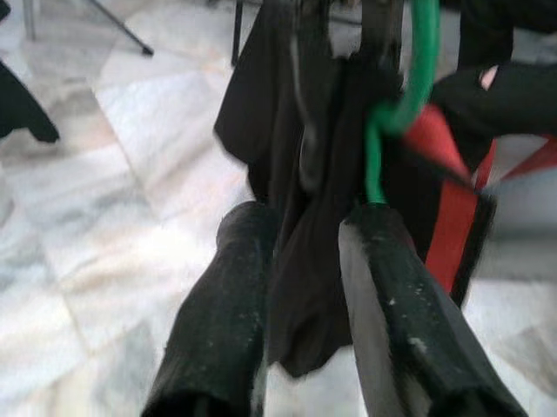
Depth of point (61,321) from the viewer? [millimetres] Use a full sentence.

The camera is separated from point (61,321) by 799 millimeters.

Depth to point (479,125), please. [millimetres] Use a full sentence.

Seen from the camera, point (479,125) lies at a depth of 535 millimeters.

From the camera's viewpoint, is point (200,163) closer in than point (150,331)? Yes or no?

no

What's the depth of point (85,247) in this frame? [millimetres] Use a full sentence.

Point (85,247) appears at a camera distance of 875 millimeters.

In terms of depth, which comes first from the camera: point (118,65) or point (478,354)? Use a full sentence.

Of point (478,354) and point (118,65), the one nearer the lens is point (478,354).

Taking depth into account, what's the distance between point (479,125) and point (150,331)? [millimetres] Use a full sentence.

Taking depth into account, point (479,125) and point (150,331) are 778 millimeters apart.

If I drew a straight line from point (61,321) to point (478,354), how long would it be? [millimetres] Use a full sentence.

Going straight from point (61,321) to point (478,354) covers 936 millimeters.

